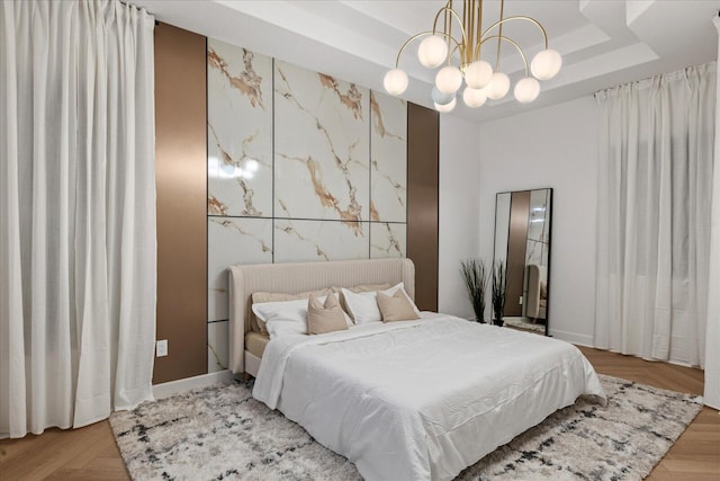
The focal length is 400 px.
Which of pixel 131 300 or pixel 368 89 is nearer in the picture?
pixel 131 300

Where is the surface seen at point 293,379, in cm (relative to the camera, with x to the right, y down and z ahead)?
(-43, 88, 251)

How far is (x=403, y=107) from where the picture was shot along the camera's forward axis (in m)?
4.60

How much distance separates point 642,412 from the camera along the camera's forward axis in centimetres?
271

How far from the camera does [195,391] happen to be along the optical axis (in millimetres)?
3041

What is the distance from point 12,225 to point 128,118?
96 centimetres

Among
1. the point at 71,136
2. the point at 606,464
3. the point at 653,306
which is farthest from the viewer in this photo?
the point at 653,306

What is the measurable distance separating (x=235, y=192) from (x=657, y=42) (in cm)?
364

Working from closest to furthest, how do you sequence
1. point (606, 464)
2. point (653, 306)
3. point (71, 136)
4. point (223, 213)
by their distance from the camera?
point (606, 464) → point (71, 136) → point (223, 213) → point (653, 306)

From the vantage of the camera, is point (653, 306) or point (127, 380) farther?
point (653, 306)

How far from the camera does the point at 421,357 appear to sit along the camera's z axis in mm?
2479

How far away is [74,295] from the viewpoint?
255 cm

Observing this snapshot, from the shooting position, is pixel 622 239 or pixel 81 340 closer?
pixel 81 340

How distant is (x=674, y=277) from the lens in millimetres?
3791

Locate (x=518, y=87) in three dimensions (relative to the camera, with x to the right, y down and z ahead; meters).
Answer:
(0.90, -0.88, 2.26)

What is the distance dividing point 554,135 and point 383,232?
2401mm

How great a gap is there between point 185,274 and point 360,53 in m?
2.43

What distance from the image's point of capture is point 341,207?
407 cm

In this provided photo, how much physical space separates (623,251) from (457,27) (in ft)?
9.28

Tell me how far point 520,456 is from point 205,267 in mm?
2552

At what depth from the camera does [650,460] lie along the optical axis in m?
2.14

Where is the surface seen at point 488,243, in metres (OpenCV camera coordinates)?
(1.77, 0.05, 5.42)

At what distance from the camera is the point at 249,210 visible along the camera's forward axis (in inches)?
135
